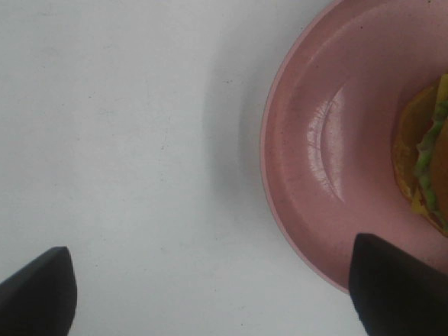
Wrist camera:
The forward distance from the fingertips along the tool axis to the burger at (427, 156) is 0.091m.
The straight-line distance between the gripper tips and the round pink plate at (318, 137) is 0.162m.
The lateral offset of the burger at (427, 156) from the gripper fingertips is 0.121m to the right.
